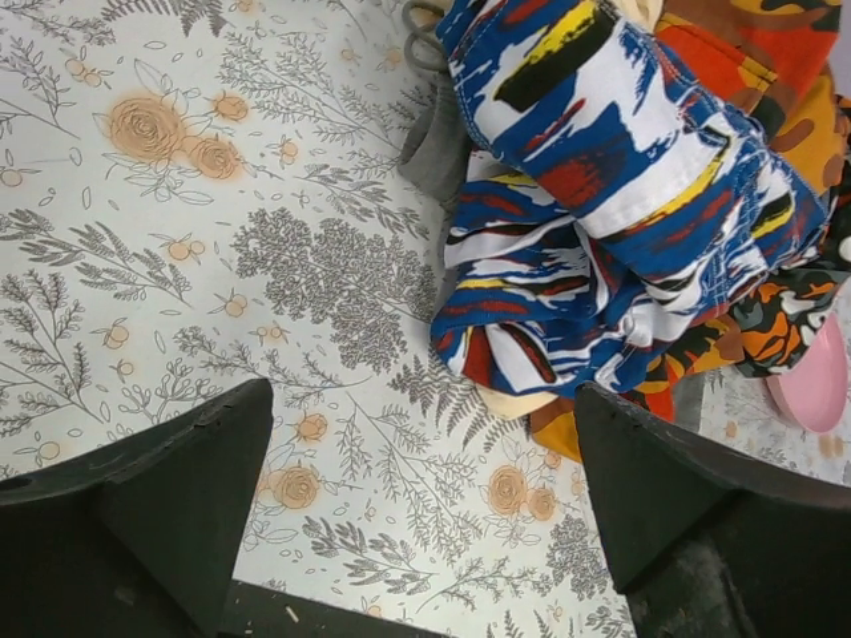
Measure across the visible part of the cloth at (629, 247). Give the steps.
Real size ≈ 25.0 cm
Edge pixels: (627, 389), (634, 27)
Size in pixels = √((634 − 627)² + (389 − 27)²) = 362 px
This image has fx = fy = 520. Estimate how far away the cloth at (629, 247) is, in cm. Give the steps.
Distance from the camera = focal length × real size / size in pixels = 520 × 25.0 / 362 = 35.9 cm
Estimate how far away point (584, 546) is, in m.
0.457
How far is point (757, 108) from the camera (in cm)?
41.8
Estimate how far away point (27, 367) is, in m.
0.272
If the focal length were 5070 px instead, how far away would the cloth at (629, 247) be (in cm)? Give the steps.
Distance from the camera = focal length × real size / size in pixels = 5070 × 25.0 / 362 = 350.1 cm
